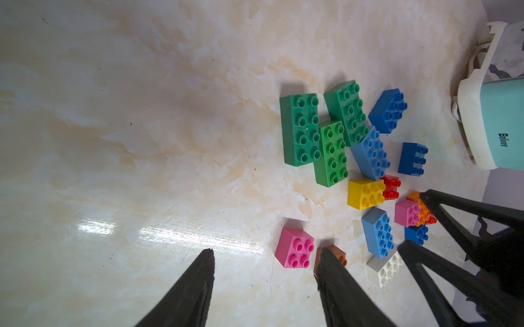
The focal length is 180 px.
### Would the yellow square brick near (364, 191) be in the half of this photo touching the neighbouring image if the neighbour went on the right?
yes

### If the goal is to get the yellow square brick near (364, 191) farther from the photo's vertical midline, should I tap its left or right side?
left

